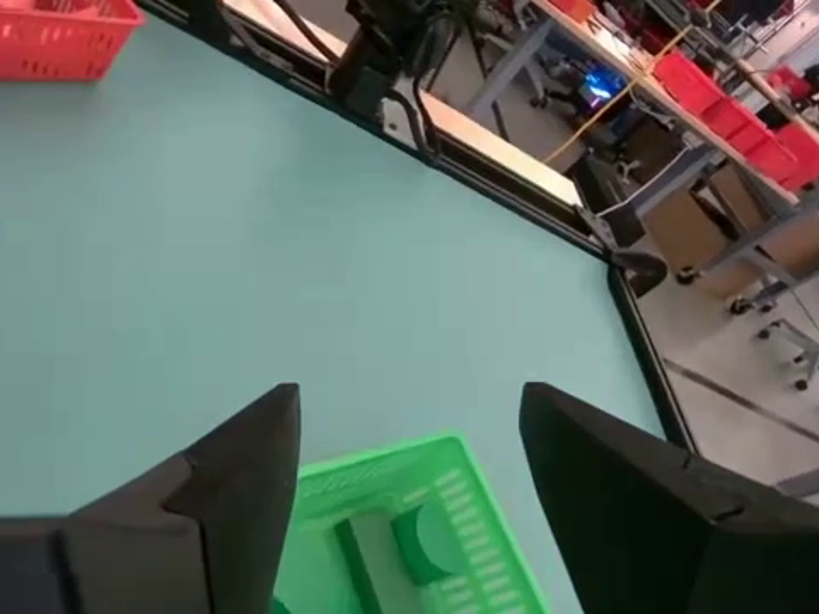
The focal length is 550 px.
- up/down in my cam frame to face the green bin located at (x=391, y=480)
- Down.
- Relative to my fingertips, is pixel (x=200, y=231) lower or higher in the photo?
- Higher.
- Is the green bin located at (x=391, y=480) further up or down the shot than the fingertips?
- Down.
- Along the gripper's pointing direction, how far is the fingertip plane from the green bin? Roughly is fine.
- About 0.14m.
